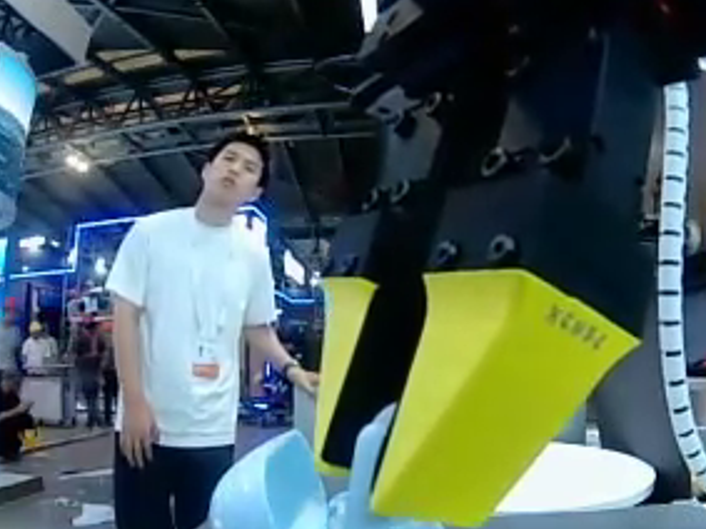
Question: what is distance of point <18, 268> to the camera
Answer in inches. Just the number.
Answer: 220.3

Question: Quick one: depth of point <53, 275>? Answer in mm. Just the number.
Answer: 5631

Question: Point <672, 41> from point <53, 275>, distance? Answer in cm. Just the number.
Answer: 665.2

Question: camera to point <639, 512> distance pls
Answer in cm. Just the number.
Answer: 57.1

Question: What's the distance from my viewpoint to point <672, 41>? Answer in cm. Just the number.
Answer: 7.3

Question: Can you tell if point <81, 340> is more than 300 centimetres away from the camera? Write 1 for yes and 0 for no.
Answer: 1

